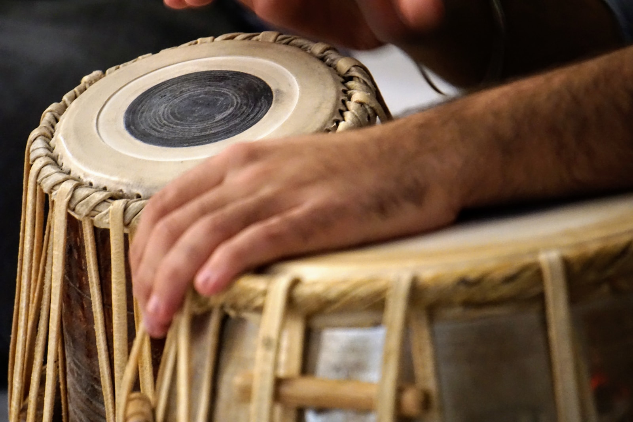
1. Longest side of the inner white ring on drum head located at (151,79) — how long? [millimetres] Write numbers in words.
ninety-six millimetres
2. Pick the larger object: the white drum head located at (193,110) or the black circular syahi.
the white drum head
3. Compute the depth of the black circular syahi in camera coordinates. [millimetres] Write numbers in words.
four hundred eighty-six millimetres
